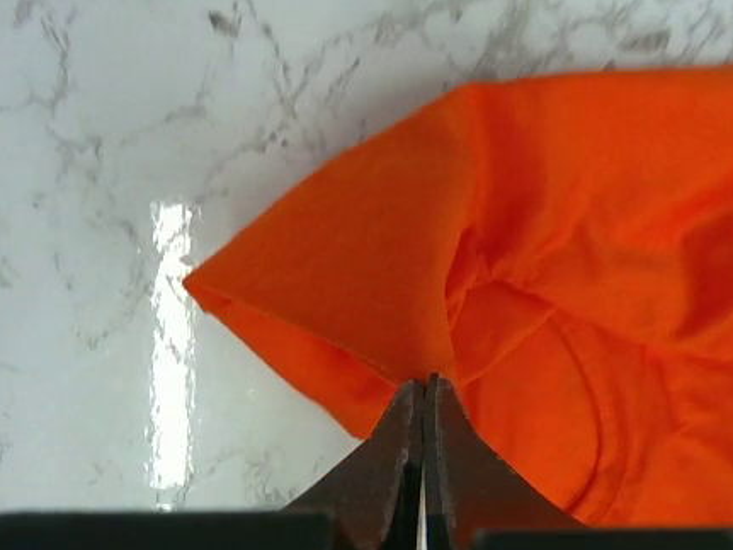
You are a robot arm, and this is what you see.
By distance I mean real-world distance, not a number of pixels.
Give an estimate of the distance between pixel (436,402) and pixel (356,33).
0.199 m
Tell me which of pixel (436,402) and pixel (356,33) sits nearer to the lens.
Pixel (436,402)
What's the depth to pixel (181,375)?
0.285 m
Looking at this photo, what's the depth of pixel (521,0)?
0.287 m
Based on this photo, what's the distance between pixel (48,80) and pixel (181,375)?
0.125 m
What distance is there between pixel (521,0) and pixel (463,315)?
0.138 m
